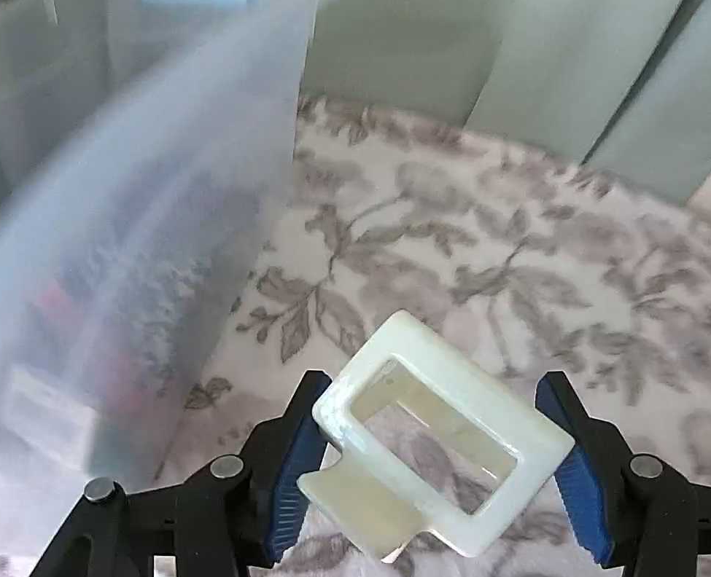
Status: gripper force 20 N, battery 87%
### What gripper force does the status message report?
The reported gripper force is 20 N.

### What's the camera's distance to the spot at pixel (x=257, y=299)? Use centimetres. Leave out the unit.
25.3

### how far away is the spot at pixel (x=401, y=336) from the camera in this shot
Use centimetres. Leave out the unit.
9.9

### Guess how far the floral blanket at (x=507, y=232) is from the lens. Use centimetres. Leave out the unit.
30.5

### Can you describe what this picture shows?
A gripper with black and blue fingers holds a whitish plastic piece with a rectangular opening above a floral-patterned cloth, with a translucent plastic container or bag on the left.

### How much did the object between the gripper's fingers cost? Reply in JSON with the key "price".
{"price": "can't tell from the photo"}

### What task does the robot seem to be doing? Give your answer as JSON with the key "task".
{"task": "picking up or moving a whitish plastic piece, possibly into or out of the translucent container or bag"}

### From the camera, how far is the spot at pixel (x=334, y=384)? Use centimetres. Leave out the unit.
9.9

